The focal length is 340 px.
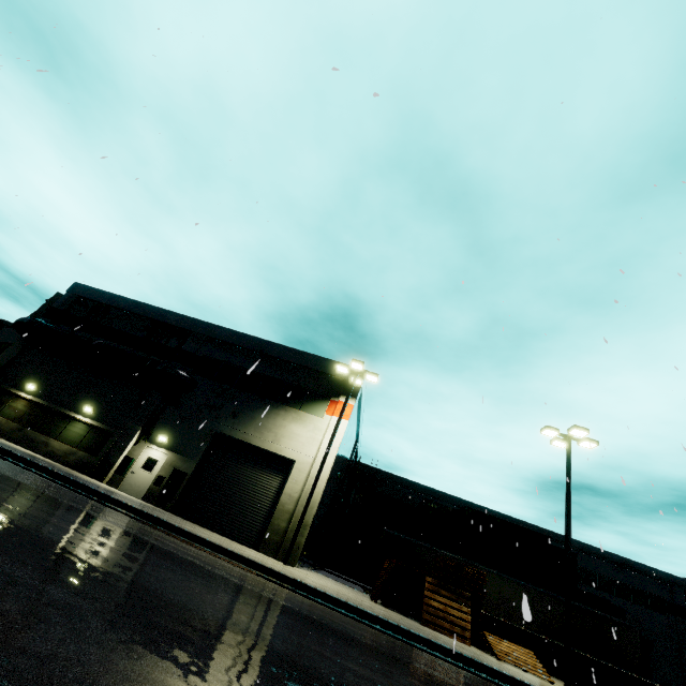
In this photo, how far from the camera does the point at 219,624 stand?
4375mm

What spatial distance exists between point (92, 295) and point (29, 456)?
46.7ft

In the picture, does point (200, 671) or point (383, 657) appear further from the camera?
point (383, 657)

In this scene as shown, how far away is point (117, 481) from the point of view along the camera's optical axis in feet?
59.8

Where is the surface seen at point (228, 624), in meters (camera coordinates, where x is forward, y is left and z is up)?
(4.54, 1.51, -3.72)

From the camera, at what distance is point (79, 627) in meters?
2.82

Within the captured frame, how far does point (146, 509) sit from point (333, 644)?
1008 centimetres

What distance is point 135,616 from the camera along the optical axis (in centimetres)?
350

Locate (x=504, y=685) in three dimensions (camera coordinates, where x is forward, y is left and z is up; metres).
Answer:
(8.85, -4.16, -8.84)

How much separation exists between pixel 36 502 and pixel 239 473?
475 inches

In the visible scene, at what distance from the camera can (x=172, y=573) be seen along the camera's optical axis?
5.97m

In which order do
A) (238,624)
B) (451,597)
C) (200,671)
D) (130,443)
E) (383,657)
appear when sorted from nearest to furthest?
(200,671), (238,624), (383,657), (451,597), (130,443)

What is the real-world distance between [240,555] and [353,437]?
17024 mm

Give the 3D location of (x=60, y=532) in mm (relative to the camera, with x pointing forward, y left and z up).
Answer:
(5582, 4596, -3079)

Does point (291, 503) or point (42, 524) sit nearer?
point (42, 524)

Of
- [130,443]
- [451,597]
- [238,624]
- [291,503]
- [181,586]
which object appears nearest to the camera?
[238,624]

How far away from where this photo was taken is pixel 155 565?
6.10 meters

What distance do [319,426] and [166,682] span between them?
17288mm

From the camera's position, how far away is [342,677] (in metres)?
4.34

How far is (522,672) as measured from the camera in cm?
1184

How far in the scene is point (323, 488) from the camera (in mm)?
17688

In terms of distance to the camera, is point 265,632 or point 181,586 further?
point 181,586

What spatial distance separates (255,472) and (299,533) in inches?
158
